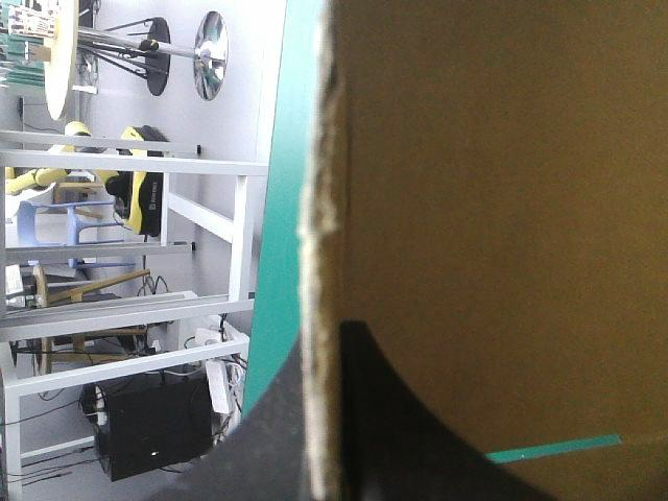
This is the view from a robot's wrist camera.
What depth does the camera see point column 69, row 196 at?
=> ~359.9 cm.
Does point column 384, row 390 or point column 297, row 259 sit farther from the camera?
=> Point column 297, row 259.
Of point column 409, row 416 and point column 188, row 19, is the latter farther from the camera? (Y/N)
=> Y.
